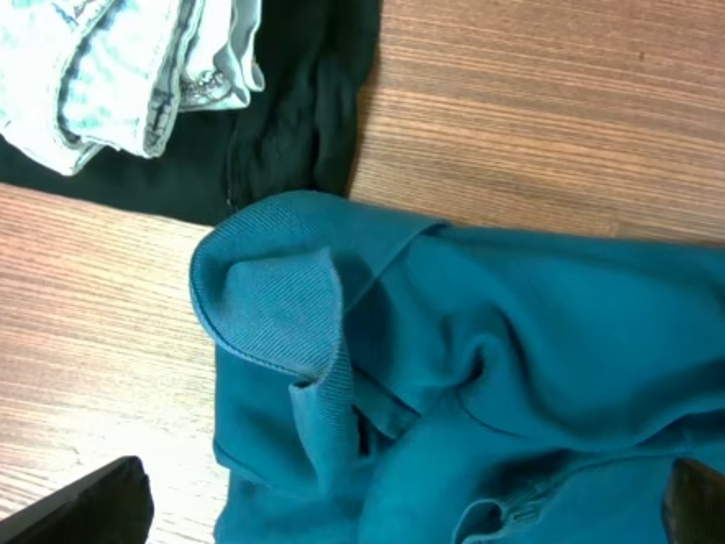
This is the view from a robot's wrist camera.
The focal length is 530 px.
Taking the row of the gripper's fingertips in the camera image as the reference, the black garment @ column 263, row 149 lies above it.
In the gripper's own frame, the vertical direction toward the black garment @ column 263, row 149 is up.
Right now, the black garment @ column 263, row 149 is 19.2 cm from the gripper tips.
